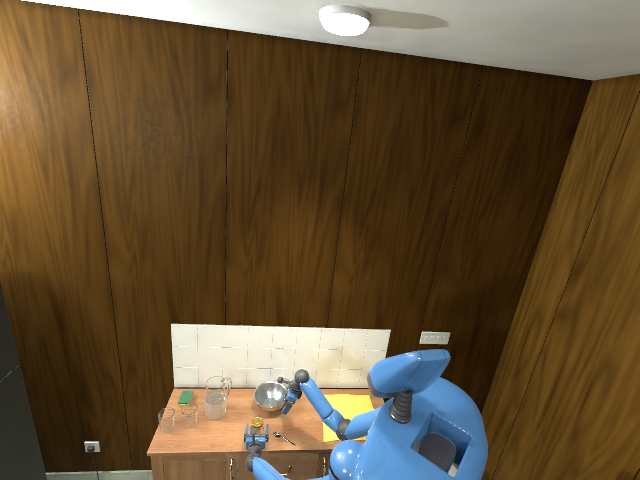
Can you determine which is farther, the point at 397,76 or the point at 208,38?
the point at 397,76

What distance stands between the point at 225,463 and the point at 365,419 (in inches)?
32.28

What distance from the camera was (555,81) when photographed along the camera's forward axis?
5.376 ft

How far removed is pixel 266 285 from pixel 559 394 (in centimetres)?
167.2

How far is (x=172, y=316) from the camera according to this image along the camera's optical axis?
185.3 cm

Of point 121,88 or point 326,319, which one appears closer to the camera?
point 121,88

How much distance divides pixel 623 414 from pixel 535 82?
1.573 metres

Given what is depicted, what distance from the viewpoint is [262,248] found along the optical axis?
1.773 m

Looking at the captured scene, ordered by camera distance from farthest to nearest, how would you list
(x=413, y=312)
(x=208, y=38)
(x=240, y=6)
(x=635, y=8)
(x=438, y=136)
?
1. (x=413, y=312)
2. (x=438, y=136)
3. (x=208, y=38)
4. (x=240, y=6)
5. (x=635, y=8)

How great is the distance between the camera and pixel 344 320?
1978 millimetres

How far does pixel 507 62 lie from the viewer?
1486mm

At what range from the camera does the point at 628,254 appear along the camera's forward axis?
4.717 feet

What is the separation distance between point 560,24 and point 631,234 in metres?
0.997

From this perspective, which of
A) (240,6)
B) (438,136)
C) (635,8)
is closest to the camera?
(635,8)

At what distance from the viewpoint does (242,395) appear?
2000mm

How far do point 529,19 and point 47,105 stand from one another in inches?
74.50

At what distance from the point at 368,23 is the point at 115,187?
1345 mm

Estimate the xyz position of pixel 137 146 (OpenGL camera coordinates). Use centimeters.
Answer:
(-86.0, 44.1, -154.3)

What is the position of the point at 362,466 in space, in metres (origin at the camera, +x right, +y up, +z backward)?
(0.123, -0.654, -0.945)

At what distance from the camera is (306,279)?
186.1 centimetres

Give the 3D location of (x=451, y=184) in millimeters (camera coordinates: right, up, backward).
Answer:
(707, 299, -1762)

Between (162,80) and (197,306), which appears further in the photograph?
(197,306)

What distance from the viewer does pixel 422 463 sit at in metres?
0.973
